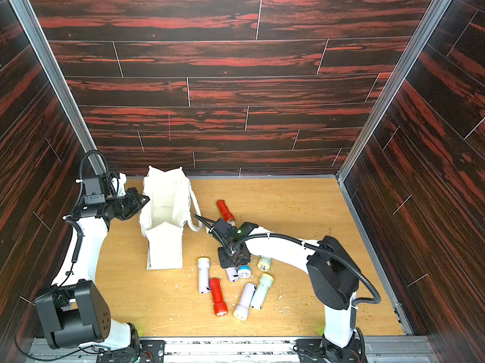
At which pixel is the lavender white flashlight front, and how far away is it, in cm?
(241, 311), 80.5 cm
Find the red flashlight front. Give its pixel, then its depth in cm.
(220, 308), 80.9 cm
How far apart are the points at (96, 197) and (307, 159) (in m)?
0.93
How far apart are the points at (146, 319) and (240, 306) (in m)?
0.32
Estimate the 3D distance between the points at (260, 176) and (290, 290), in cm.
58.8
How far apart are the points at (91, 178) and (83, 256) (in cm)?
22.8
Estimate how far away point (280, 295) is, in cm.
86.2
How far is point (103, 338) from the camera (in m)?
0.44
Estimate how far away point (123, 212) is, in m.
0.71
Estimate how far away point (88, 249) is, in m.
0.50
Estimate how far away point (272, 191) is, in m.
1.17
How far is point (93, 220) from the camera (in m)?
0.56
